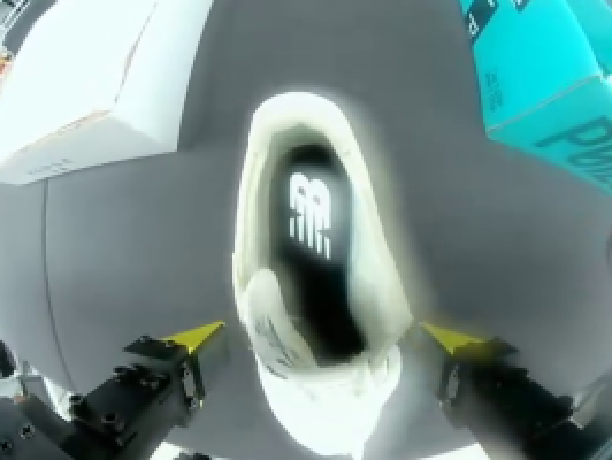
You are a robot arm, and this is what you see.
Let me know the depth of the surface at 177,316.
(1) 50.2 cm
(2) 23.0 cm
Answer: (2) 23.0 cm
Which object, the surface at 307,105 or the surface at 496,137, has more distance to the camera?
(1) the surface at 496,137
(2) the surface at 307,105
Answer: (1) the surface at 496,137
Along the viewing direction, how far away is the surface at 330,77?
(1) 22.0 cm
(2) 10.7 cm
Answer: (1) 22.0 cm
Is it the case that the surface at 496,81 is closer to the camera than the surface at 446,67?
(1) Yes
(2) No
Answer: (1) Yes
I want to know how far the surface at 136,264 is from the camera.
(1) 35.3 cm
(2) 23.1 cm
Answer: (2) 23.1 cm
